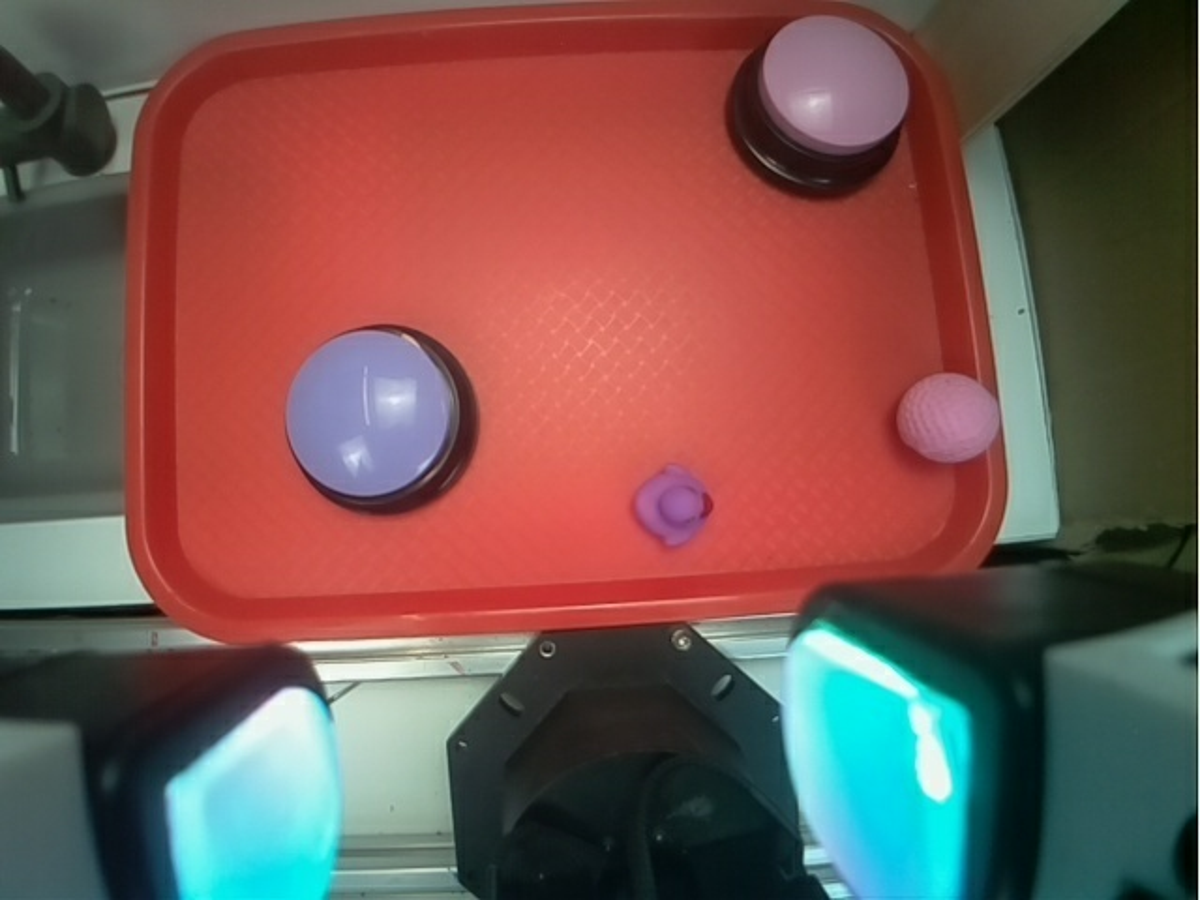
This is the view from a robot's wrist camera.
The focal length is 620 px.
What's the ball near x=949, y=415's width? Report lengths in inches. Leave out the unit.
1.7
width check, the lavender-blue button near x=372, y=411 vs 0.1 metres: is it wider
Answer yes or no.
no
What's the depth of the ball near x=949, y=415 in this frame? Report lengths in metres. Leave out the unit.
0.256
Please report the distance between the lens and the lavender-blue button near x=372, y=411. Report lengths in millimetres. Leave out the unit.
249
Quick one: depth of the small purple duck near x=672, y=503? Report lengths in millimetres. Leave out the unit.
264
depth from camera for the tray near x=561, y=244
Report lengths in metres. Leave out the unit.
0.296
